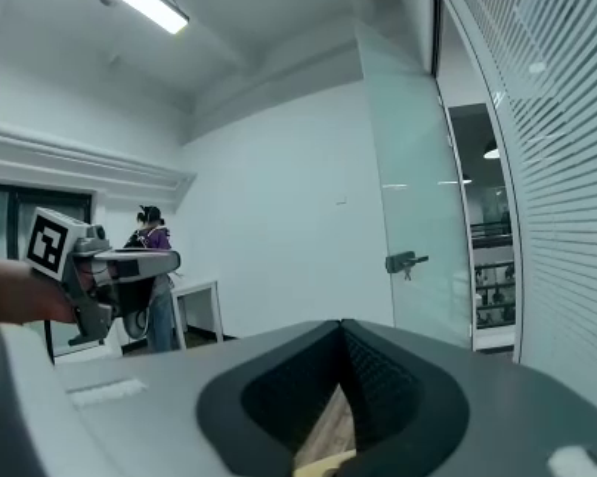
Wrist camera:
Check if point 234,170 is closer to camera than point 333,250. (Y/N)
N.
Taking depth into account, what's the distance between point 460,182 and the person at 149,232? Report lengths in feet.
Around 8.7 ft, point to point.
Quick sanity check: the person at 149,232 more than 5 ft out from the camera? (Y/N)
Y.
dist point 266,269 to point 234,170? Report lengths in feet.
approx 3.7 ft
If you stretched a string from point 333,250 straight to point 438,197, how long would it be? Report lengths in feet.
About 3.2 ft apart.
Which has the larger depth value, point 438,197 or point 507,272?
The more distant is point 507,272.
